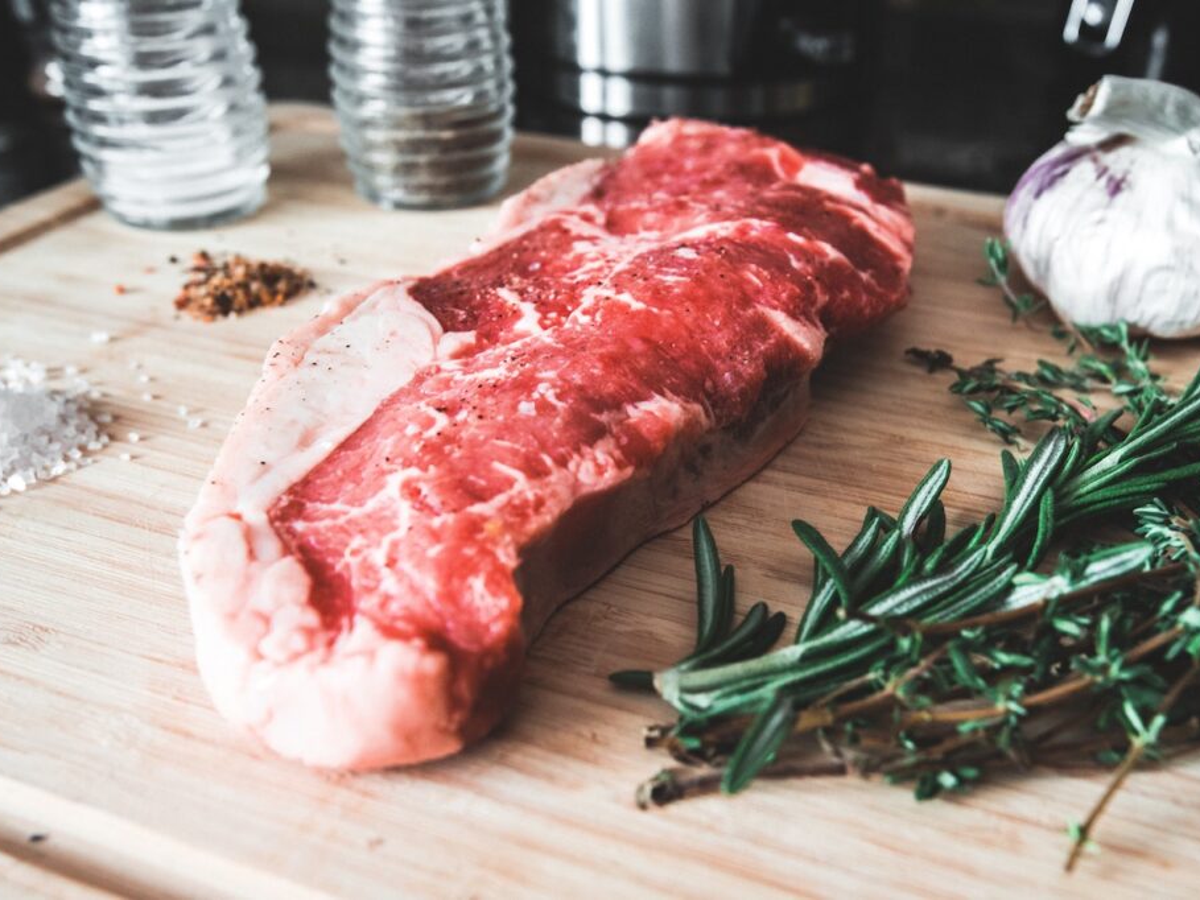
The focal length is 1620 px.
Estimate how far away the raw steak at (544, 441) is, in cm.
27.9
